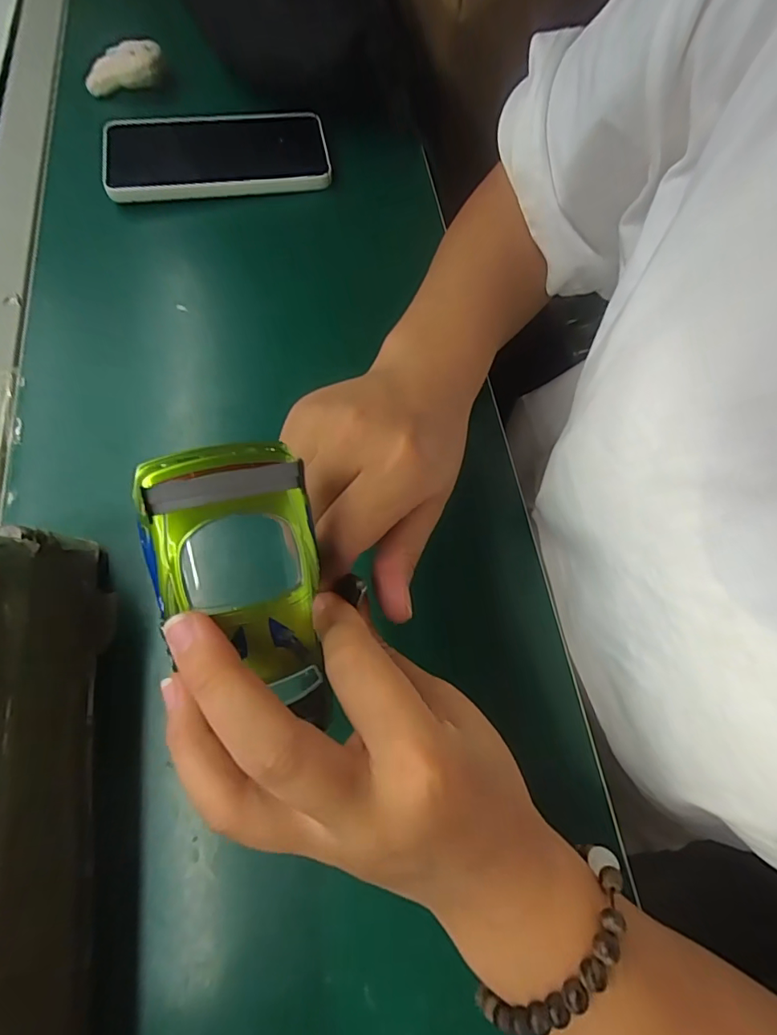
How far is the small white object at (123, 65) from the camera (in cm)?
40.8
